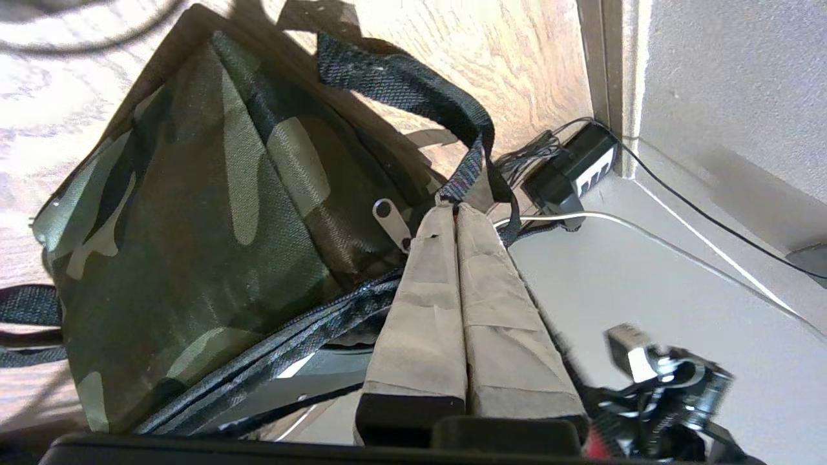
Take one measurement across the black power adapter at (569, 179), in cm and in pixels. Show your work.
Actual size ≈ 15.1 cm
Opposite edges: (538, 207), (615, 140)
Size in pixels = √((615 - 538)² + (207 - 140)²) = 102 px
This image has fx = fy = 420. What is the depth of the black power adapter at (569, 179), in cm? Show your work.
Depth = focal length × actual size / size in pixels = 420 × 15.1 / 102 = 62.2 cm
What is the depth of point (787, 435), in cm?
62.8
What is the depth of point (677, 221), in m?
0.776
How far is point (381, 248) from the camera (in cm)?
18.1
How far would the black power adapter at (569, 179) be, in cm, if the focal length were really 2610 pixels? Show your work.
Depth = focal length × actual size / size in pixels = 2610 × 15.1 / 102 = 386.4 cm
